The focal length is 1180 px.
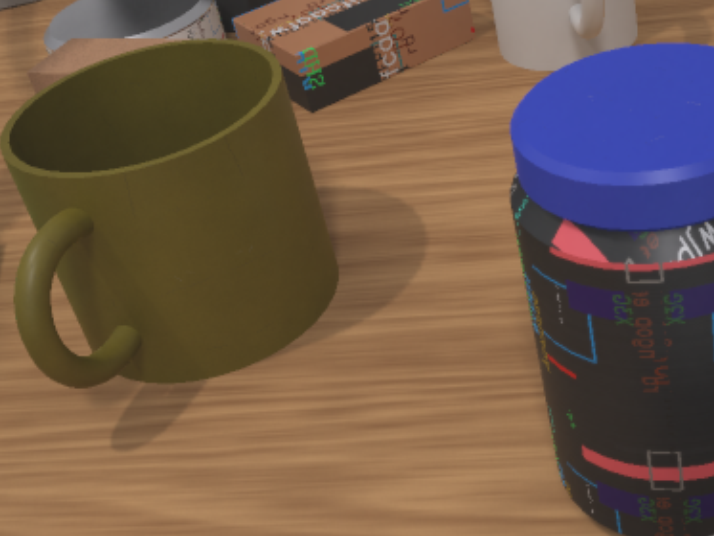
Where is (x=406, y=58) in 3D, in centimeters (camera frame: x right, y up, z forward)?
(2.4, 9.9, 55.9)

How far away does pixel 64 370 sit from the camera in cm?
36.5

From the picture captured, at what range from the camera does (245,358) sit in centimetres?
40.2

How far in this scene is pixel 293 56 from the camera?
531mm

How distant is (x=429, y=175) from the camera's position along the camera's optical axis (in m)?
0.479

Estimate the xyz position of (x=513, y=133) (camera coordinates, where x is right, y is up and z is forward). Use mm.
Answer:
(35, 30, 263)

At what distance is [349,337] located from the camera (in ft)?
1.325

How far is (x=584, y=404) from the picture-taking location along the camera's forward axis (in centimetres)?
28.0

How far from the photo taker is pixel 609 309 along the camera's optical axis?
25.5cm

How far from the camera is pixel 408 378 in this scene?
1.245ft

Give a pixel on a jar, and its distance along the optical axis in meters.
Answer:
(667,286), 0.246 meters
